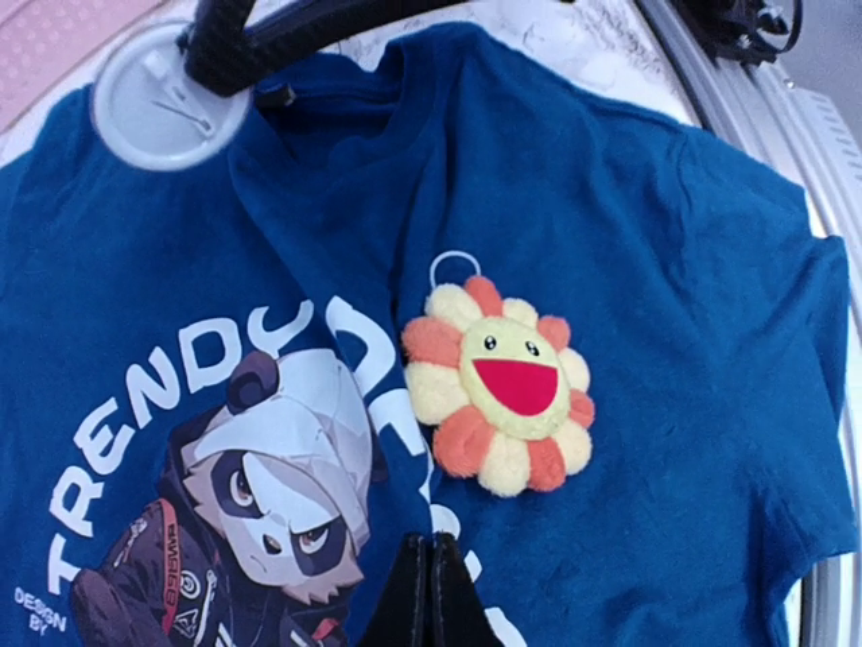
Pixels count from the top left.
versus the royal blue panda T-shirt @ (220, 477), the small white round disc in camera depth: closer
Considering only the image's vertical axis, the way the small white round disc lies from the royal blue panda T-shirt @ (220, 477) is up.
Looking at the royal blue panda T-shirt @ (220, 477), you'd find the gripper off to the right in this shot.
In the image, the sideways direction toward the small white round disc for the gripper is left.
